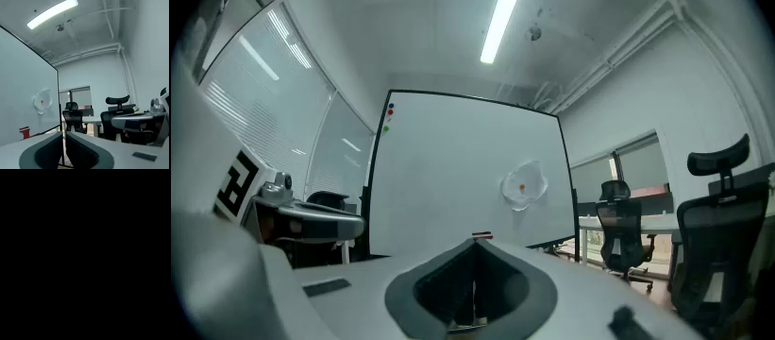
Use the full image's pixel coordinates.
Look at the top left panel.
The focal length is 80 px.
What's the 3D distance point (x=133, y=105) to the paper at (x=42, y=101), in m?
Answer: 2.450 m
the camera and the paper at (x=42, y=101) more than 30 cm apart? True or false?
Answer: true
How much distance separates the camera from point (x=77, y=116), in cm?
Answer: 170.1 cm
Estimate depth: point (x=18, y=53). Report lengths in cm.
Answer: 47.8 cm
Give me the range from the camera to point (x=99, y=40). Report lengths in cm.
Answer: 278.2 cm
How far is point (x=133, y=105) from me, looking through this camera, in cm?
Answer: 215.9 cm
